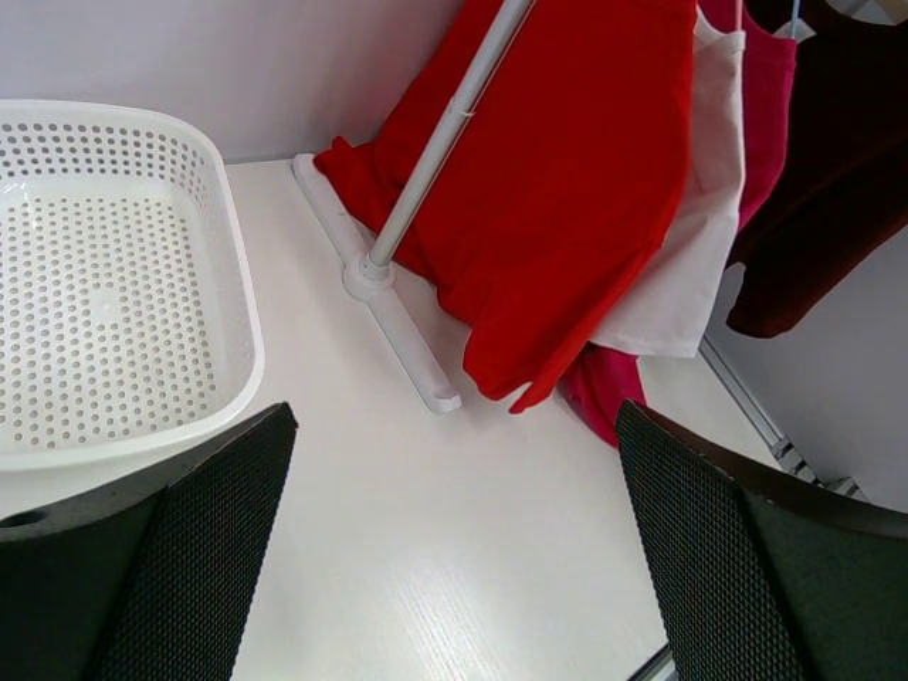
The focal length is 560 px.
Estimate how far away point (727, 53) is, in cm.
40.8
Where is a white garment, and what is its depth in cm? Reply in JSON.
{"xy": [660, 318], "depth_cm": 47.4}
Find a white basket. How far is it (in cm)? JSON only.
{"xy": [131, 334], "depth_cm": 51.7}
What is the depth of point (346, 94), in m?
0.693
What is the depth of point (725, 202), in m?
0.412
